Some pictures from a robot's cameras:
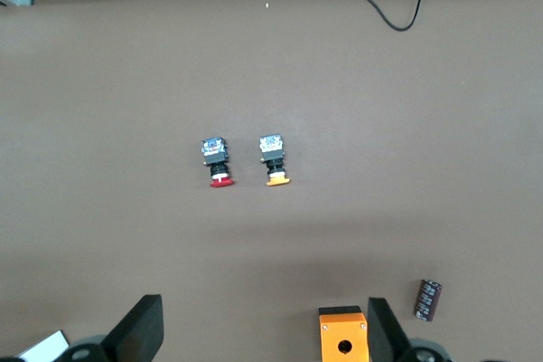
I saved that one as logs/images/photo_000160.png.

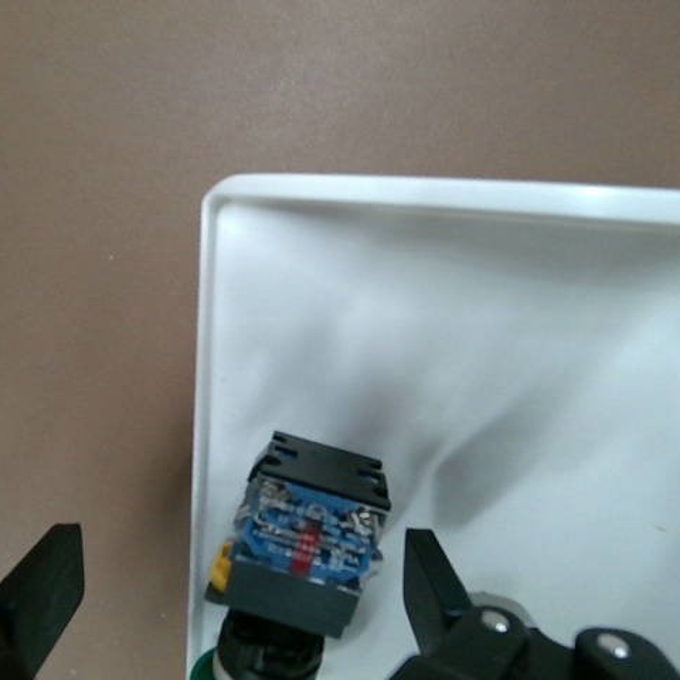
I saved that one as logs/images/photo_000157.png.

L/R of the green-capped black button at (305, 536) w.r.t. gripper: Right.
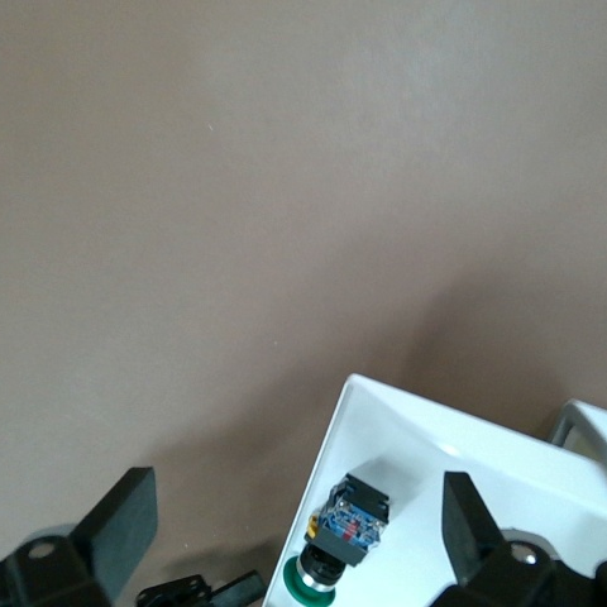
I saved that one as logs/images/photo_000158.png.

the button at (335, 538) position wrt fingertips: 1.2 cm to the right, 9.7 cm down, 12.3 cm forward.
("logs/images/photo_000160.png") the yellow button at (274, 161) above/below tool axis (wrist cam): 4.0 cm up.
